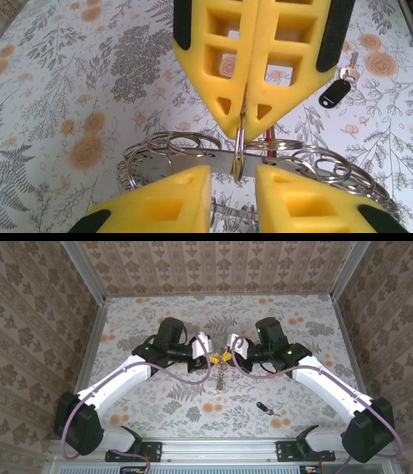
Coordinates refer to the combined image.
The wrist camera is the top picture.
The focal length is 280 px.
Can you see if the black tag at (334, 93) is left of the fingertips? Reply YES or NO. NO
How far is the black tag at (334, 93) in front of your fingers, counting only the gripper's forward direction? 9.2 inches
